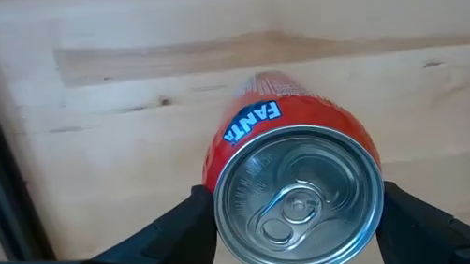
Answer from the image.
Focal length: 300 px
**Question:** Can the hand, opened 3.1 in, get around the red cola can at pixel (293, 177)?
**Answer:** yes

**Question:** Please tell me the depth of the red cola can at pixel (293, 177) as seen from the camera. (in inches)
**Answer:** 3.7 in

